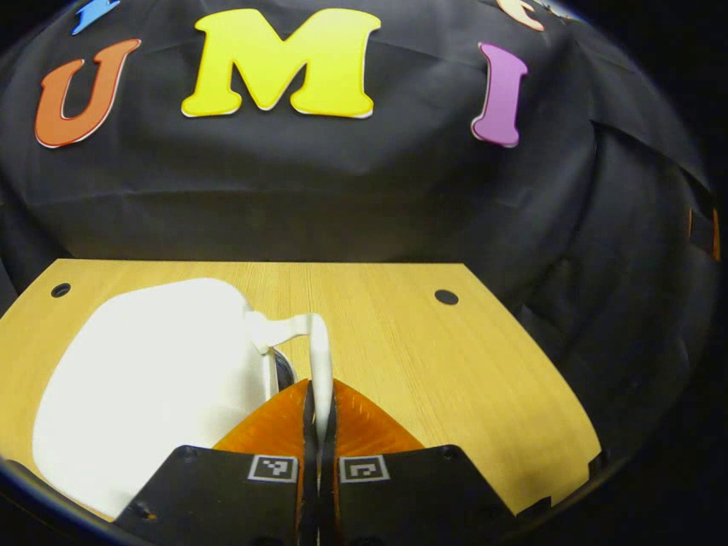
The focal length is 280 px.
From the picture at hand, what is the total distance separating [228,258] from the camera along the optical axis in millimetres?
513

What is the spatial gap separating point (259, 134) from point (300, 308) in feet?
1.158

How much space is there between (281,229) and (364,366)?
33.1cm

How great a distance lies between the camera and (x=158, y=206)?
0.398 metres

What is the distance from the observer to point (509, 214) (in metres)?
0.628

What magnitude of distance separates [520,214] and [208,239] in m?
0.760

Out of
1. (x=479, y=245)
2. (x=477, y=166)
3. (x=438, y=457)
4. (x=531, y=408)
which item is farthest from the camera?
(x=479, y=245)

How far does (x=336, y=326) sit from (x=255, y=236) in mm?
260

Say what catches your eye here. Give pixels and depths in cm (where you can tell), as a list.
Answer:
- wooden counter [464, 367]: 39.4 cm
- white suitcase [148, 384]

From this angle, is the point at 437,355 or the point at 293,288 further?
the point at 293,288

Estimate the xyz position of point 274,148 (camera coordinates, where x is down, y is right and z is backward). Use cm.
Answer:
(-24.7, -14.8, -40.5)

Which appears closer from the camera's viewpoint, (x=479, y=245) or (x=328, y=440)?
(x=328, y=440)

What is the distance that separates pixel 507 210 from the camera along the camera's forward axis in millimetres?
621

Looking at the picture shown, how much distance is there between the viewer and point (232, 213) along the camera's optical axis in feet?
1.498

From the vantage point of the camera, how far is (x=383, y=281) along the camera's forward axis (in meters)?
0.569

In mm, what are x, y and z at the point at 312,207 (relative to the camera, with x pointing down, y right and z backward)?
(-143, -97, -496)

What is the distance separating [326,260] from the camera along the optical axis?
58.4 centimetres

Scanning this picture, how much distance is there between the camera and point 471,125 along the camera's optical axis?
18.40 inches
